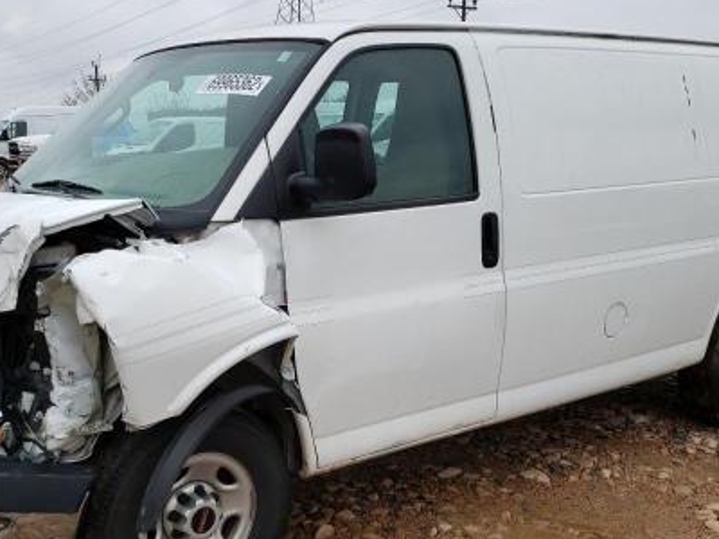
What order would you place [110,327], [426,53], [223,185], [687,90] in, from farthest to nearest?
[687,90], [426,53], [223,185], [110,327]

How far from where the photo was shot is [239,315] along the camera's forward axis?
121 inches

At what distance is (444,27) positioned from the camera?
394cm

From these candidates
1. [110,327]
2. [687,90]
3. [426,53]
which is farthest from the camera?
[687,90]

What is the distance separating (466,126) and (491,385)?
1.08 meters

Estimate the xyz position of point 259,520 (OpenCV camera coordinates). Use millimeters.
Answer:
(-353, 888, 3324)

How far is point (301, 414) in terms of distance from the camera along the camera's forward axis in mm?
3382

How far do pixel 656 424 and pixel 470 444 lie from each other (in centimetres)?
124

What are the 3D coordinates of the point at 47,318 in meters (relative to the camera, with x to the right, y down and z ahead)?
(-0.95, 0.15, 2.87)

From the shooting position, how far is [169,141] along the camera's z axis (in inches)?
143

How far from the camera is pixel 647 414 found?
18.9 ft

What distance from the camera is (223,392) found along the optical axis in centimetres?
313

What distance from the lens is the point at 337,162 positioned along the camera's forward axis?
3.19m

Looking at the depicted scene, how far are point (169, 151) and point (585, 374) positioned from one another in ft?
7.14

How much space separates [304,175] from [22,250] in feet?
3.36

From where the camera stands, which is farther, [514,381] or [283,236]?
[514,381]

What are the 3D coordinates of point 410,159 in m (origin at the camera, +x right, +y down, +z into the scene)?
(0.20, -0.43, 3.76)

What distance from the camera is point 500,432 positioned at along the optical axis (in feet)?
17.5

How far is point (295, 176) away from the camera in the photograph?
3.32 m

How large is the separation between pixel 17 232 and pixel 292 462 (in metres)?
1.31

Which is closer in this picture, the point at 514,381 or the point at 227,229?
the point at 227,229

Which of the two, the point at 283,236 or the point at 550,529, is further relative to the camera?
the point at 550,529

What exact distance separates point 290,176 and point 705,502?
262cm
